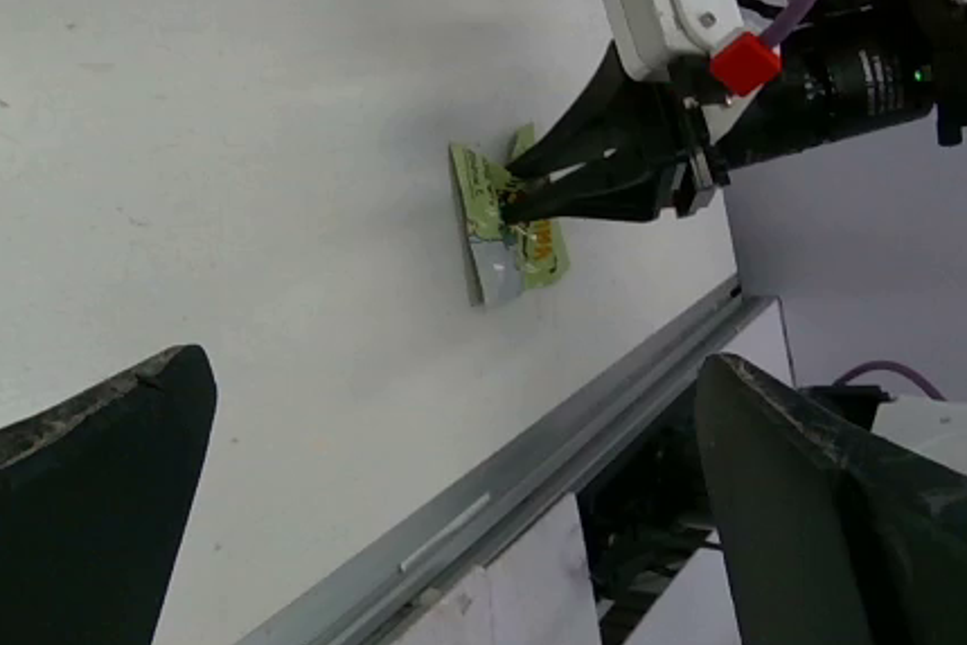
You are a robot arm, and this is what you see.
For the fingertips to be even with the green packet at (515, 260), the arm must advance 22.8 centimeters.
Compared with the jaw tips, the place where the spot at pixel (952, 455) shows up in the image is lower.
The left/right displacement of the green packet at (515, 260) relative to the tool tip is 2.2 centimeters right.
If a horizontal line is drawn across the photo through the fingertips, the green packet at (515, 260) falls above it.
